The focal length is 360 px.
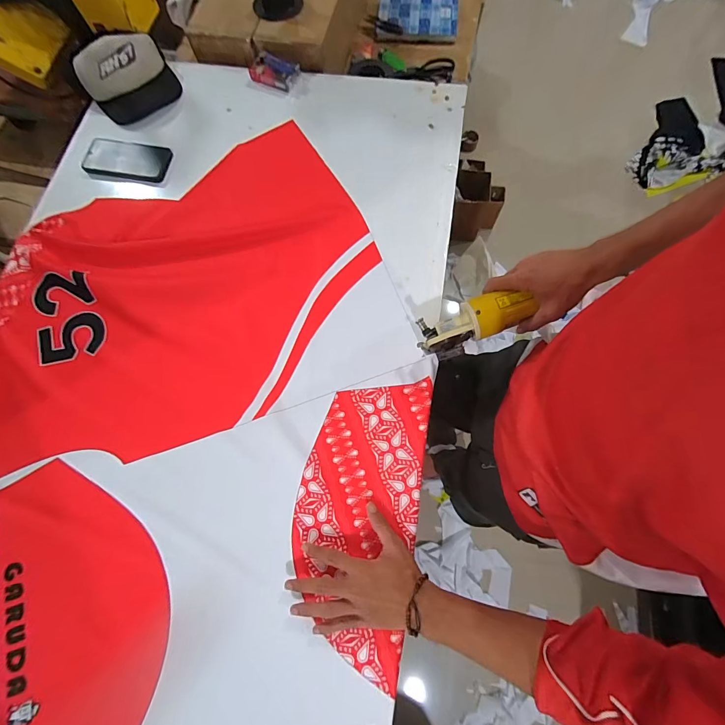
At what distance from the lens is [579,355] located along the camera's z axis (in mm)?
350

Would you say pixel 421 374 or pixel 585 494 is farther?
pixel 421 374

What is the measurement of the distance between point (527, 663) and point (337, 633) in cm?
23.7

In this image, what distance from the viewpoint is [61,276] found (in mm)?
640

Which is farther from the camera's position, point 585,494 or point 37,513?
point 37,513

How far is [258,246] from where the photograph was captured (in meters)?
0.642

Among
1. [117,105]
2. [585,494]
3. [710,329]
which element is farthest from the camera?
[117,105]

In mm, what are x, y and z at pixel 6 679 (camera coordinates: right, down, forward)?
(-456, 406, 458)

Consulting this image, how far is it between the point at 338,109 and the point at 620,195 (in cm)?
141.2

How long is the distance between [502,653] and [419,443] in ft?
0.837

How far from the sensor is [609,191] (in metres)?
1.529

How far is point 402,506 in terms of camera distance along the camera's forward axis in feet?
1.696

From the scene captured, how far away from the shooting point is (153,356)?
1.982 ft

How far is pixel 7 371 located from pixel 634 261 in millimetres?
924

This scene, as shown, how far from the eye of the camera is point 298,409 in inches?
22.18

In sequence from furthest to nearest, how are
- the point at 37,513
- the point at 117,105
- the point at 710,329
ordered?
1. the point at 117,105
2. the point at 37,513
3. the point at 710,329

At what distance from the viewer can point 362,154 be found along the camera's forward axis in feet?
2.281

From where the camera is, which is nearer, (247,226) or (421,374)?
(421,374)

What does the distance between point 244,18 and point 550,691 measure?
124.5cm

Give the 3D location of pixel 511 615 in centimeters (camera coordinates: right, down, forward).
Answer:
(16.5, 28.0, 39.6)

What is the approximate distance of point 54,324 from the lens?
626 mm

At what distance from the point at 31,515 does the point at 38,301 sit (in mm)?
361

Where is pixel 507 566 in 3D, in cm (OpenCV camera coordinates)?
(47.6, 67.2, 117.7)
